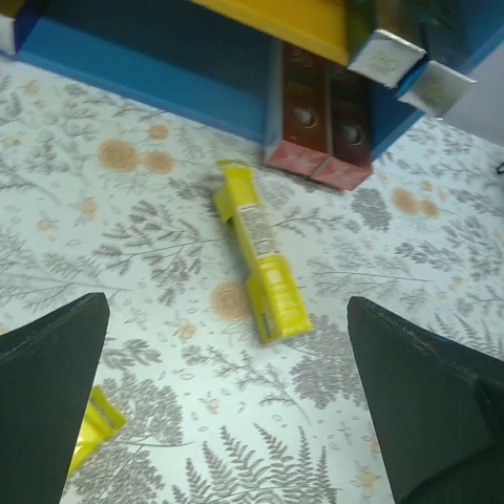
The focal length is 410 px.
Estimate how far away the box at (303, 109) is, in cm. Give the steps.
True size ~ 6.7 cm
Edge pixels: (268, 107), (327, 111)
Size in pixels = sqrt((327 - 268)**2 + (111 - 107)**2) = 59 px
Distance from the camera = focal length * true size / size in pixels = 410 * 6.7 / 59 = 46.6 cm
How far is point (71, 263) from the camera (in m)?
0.349
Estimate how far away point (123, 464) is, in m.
0.302
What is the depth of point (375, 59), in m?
0.342
